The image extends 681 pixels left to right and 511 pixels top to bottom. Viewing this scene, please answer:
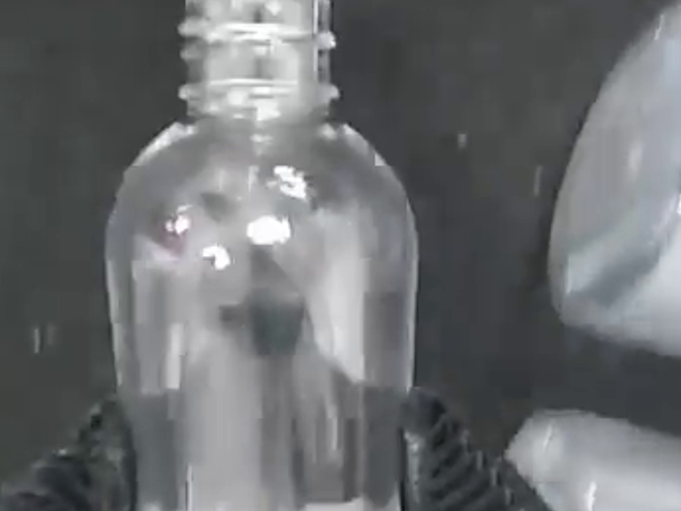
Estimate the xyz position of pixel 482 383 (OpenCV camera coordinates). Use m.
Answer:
(0.024, 0.021, 0.149)

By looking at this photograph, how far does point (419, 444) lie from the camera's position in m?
0.114

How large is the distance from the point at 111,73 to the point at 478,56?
0.177ft

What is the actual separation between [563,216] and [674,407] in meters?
0.039

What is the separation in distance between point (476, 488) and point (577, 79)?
62 mm

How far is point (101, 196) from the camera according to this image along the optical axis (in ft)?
0.459

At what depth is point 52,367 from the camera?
14.8 centimetres

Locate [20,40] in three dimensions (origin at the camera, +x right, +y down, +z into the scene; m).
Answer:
(-0.047, -0.032, 0.133)

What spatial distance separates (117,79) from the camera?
0.442 feet

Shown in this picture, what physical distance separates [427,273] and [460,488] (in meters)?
0.042

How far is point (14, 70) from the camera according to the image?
13.4cm

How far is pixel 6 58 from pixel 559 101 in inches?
3.23

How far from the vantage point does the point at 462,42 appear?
0.133 m

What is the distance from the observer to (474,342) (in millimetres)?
146

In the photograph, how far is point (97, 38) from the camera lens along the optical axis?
13.3cm

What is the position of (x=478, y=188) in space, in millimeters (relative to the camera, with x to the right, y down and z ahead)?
(21, -10, 139)

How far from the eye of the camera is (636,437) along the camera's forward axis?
151mm

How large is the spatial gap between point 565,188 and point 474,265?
0.70 inches
